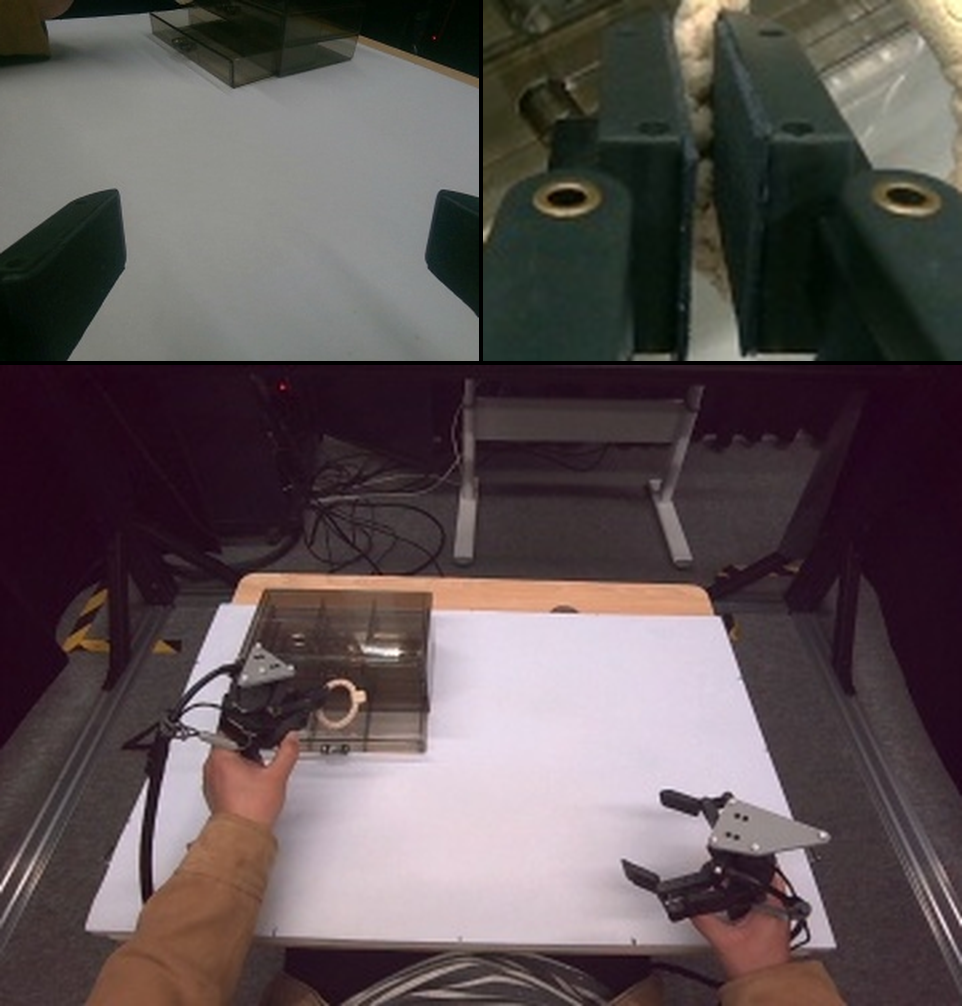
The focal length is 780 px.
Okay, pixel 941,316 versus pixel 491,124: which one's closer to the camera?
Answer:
pixel 941,316
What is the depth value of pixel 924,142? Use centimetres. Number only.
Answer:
21.6
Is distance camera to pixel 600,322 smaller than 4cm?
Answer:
No
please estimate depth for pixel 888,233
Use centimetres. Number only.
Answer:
7.4
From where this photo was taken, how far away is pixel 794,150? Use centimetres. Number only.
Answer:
8.0
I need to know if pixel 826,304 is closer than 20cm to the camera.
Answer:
Yes
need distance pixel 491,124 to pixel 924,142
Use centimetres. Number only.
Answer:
11.9
